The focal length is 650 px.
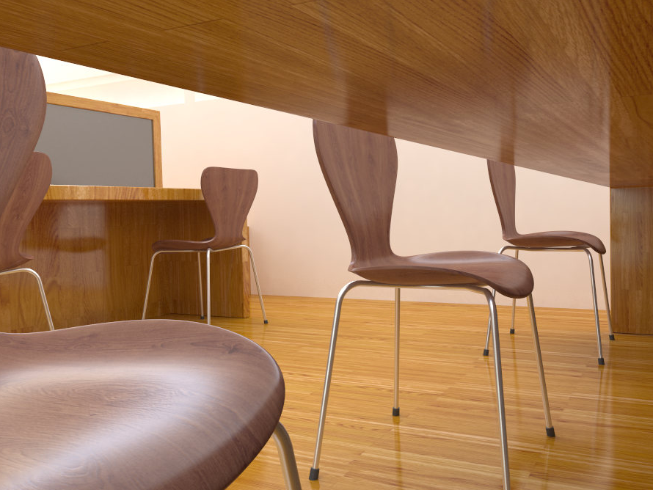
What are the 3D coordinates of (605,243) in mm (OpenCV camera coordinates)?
(1302, -5, 3027)

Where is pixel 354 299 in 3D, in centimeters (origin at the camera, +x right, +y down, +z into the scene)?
(15, 30, 363)

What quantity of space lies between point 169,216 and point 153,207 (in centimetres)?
11

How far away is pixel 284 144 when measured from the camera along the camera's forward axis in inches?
150

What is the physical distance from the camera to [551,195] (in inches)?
123

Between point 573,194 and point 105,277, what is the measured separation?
220cm

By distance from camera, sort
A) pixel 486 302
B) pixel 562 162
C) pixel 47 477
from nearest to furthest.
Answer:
pixel 47 477 < pixel 562 162 < pixel 486 302

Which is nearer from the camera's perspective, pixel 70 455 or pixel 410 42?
pixel 410 42

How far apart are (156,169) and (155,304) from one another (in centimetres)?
67

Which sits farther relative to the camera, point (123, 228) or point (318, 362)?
point (123, 228)

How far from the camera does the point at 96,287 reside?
287 centimetres

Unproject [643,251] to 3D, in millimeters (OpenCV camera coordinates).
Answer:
(1189, 26, 2430)

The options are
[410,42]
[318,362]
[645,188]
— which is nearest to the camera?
[410,42]

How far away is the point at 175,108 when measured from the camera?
13.7 feet

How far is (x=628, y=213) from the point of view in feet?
8.03

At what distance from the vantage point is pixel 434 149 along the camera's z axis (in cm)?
339

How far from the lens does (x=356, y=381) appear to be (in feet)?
6.22

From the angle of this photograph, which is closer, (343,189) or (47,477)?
(47,477)

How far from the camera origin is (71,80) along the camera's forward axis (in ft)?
15.1

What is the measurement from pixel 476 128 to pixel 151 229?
2840 millimetres

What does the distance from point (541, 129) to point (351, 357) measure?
5.77ft

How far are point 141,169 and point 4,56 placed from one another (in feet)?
8.56

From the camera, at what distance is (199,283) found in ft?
10.0
